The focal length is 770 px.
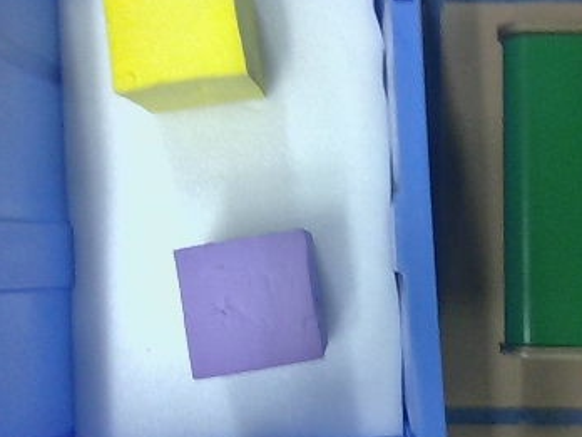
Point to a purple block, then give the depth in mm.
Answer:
(248, 300), 371 mm

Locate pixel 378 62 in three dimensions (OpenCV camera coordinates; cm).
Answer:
(4.7, -8.4, 41.8)

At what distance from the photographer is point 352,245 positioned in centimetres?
41.8

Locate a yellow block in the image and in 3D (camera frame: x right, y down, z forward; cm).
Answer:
[181, 20], at (-5.1, -9.3, 37.8)

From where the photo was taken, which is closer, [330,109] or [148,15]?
[148,15]

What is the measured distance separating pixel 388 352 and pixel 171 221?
137mm

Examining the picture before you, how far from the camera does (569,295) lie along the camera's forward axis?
36.1 centimetres

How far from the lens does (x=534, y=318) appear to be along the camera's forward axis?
1.188ft

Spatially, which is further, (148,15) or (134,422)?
(134,422)

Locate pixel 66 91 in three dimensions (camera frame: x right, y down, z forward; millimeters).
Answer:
(-120, -68, 440)

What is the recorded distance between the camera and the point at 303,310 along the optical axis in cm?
36.8

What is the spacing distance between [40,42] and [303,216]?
16.2 cm

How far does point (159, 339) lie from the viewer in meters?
0.431

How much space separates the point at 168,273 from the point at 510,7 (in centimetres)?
24.7

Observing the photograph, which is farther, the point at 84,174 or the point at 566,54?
the point at 84,174

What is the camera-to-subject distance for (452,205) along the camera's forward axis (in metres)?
0.443

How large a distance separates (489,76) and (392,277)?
0.133 meters

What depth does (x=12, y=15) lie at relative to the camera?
39.8 cm

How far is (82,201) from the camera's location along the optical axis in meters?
0.437
